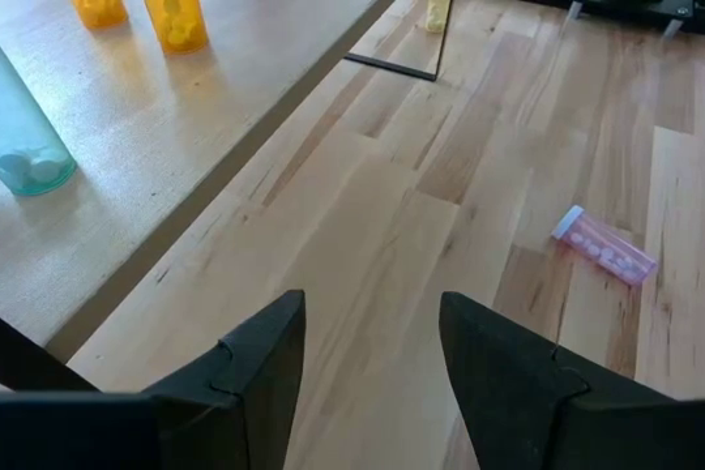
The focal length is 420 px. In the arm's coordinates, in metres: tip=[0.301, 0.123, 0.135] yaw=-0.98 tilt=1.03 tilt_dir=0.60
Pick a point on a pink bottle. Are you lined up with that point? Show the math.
Pink bottle: pixel (607, 246)
Going straight down, the gripper lands at: (367, 451)
Gap right in the picture ≈ 0.168 m
Gap up in the picture ≈ 0.122 m
Picture right, in the arm's axes = (cos(yaw), sin(yaw)) = (cos(-0.98), sin(-0.98)) = (0.557, -0.830)
Picture up, in the arm's axes = (-sin(yaw), cos(yaw)) = (0.830, 0.557)
Move = gap right × picture right + gap up × picture up = 0.168 × (0.557, -0.830) + 0.122 × (0.830, 0.557) = (0.195, -0.071) m
New position = tip + move = (0.301, 0.123) + (0.195, -0.071) = (0.496, 0.052) m
Distance to move = √(0.195² + (-0.071)²) = 0.208 m
Lined up (within 0.02 m)? 0.208 ≥ 0.02, so no
